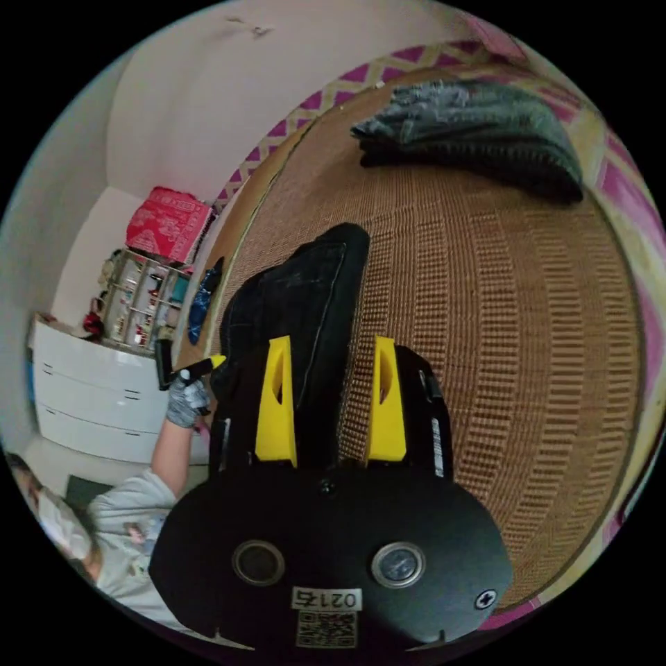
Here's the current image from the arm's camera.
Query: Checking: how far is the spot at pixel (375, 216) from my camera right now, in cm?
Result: That's 26.5 cm.
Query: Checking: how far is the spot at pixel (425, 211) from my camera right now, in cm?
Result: That's 20.9 cm.
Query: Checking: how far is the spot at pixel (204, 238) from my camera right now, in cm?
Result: That's 200.5 cm.
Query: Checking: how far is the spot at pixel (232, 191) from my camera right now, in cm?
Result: That's 171.0 cm.
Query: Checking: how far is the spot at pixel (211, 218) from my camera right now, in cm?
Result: That's 200.4 cm.
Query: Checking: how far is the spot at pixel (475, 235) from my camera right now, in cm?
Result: That's 15.9 cm.
